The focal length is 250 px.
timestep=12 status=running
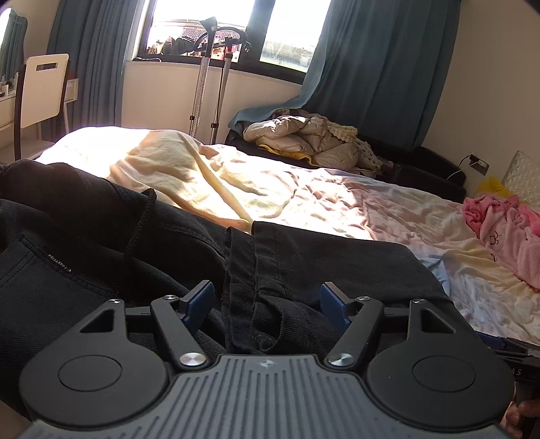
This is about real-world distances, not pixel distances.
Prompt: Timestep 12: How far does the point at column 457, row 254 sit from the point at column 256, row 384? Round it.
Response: 69 centimeters

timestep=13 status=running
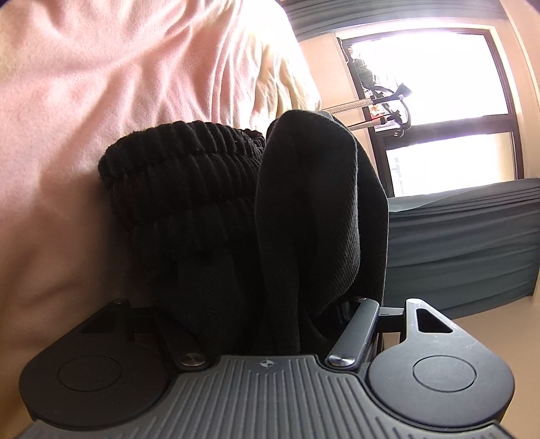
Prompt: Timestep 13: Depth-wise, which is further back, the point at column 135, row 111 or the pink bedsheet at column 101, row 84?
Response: the point at column 135, row 111

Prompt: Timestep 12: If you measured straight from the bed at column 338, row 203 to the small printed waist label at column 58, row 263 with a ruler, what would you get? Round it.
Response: 53 centimeters

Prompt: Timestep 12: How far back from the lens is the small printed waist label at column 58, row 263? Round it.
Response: 16 centimeters

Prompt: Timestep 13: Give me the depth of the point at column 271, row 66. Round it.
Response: 35 centimeters

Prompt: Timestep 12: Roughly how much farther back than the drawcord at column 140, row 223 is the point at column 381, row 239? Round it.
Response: 26 centimeters

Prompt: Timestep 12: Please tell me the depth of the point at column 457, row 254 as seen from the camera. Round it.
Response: 52 centimeters

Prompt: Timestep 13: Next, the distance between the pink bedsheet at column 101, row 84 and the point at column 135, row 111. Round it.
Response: 3 centimeters

